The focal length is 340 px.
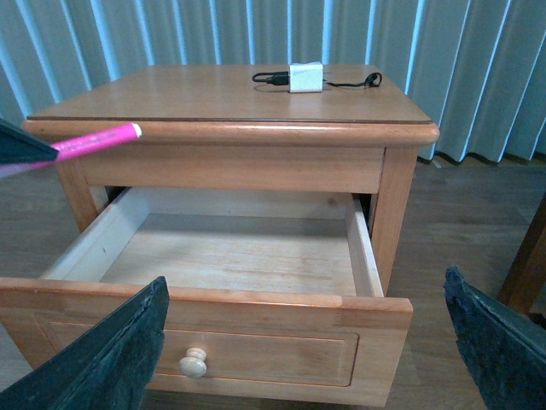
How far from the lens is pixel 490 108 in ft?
4.830

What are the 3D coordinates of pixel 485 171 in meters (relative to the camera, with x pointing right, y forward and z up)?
(0.918, 1.456, 0.164)

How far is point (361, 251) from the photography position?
0.397m

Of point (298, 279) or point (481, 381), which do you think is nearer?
point (481, 381)

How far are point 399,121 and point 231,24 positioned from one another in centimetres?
118.7

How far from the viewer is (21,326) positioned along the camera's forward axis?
12.73 inches

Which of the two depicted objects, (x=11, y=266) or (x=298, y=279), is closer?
(x=298, y=279)

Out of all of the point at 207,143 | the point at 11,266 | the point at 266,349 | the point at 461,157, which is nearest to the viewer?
the point at 266,349

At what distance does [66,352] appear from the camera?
0.223 ft

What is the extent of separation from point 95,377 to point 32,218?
133.3 cm

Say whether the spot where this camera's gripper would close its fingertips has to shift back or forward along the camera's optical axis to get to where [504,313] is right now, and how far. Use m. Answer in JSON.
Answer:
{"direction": "back", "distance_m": 0.020}

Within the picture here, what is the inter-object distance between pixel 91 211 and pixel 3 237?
83.5 centimetres

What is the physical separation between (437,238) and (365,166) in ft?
2.472

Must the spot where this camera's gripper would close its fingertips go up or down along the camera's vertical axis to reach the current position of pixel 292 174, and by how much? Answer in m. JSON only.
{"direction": "up", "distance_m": 0.064}

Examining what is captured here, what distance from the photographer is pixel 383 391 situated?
0.318 metres

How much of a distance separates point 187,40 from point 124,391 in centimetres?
150.6

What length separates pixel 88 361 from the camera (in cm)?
6.5

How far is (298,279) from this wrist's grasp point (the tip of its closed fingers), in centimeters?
35.0

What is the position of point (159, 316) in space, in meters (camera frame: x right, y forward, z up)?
(-0.031, 0.093, -0.029)

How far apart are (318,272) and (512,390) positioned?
1.244 ft

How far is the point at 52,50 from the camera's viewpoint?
1335 mm

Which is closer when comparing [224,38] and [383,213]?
[383,213]

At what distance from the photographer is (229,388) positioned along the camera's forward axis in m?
0.341

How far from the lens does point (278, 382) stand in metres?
0.327

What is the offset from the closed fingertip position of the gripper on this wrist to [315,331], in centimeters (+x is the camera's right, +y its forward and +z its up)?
(2.7, 18.4, -8.0)

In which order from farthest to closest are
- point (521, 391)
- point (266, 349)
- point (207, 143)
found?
point (207, 143) → point (266, 349) → point (521, 391)

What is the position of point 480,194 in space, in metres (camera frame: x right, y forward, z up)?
(0.791, 1.287, 0.057)
